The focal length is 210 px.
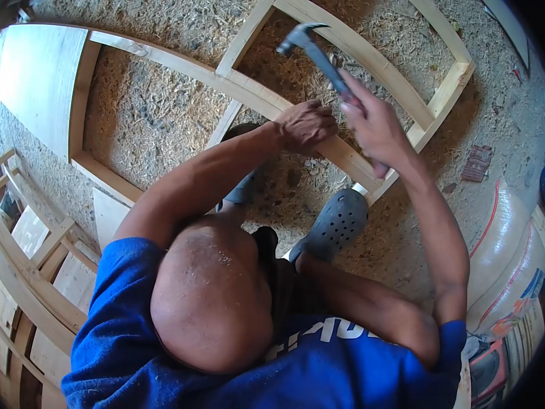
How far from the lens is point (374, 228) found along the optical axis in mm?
647

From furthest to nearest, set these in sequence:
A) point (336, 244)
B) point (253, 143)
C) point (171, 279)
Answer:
1. point (336, 244)
2. point (253, 143)
3. point (171, 279)

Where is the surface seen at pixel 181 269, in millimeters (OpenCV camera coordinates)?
(-69, 51, 144)

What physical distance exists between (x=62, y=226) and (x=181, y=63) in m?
1.100

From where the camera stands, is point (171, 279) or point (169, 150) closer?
point (171, 279)

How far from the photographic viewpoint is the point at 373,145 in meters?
0.259

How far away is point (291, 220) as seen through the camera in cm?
63.8

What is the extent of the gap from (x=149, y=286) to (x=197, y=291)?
0.177 ft

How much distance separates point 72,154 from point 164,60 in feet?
1.782

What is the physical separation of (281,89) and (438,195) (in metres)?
0.383

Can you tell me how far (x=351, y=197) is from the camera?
1.507 ft

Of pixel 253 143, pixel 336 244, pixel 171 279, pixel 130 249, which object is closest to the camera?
pixel 171 279

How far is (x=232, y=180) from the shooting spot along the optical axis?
312mm

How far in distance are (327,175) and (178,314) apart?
0.507 metres

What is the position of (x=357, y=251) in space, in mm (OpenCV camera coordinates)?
(316, 174, 715)

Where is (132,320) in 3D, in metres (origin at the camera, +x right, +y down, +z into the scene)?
(-0.113, 0.098, 0.124)

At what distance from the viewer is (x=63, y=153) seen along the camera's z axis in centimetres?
43.8

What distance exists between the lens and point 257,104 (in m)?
0.387

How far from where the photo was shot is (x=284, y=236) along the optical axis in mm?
675

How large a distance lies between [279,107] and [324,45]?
19.0cm

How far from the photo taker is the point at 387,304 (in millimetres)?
237

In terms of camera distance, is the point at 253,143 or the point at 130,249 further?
the point at 253,143

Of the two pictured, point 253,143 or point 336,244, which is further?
point 336,244
